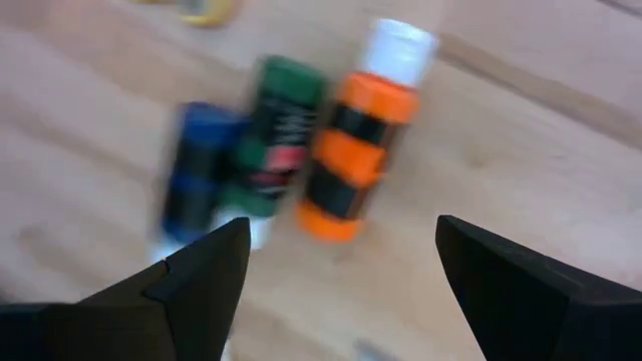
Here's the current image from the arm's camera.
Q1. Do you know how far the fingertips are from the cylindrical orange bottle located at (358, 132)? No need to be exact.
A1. 5 cm.

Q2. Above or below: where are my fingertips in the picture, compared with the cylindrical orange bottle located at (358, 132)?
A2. Below.

